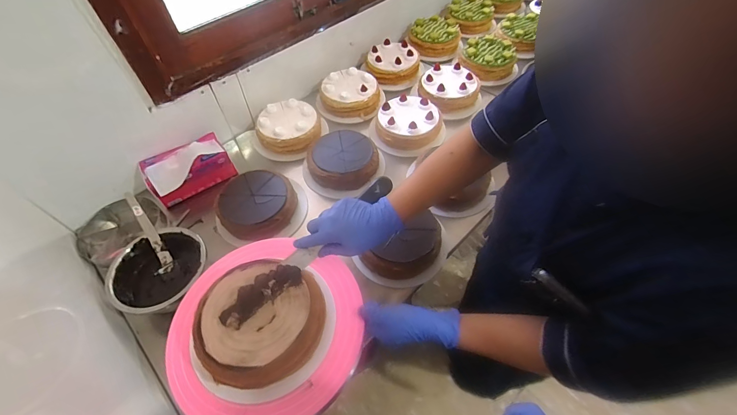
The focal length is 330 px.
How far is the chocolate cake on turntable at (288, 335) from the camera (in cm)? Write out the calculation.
Endpoints: (192, 329), (333, 329)
Physical span ≈ 20.0 cm
Span in the image = 333 - 192 = 141 px
Depth = focal length × physical span / span in the image = 330 × 20.0 / 141 = 46.8 cm
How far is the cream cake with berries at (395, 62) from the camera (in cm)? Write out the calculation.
Endpoints: (365, 62), (420, 62)
Physical span ≈ 18.3 cm
Span in the image = 420 - 365 = 55 px
Depth = focal length × physical span / span in the image = 330 × 18.3 / 55 = 109.8 cm
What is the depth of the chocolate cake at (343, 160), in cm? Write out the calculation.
Endpoints: (302, 166), (385, 166)
Physical span ≈ 21.6 cm
Span in the image = 385 - 302 = 83 px
Depth = focal length × physical span / span in the image = 330 × 21.6 / 83 = 85.9 cm
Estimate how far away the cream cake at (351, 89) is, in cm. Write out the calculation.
Endpoints: (319, 92), (382, 92)
Physical span ≈ 19.3 cm
Span in the image = 382 - 319 = 63 px
Depth = focal length × physical span / span in the image = 330 × 19.3 / 63 = 101.1 cm
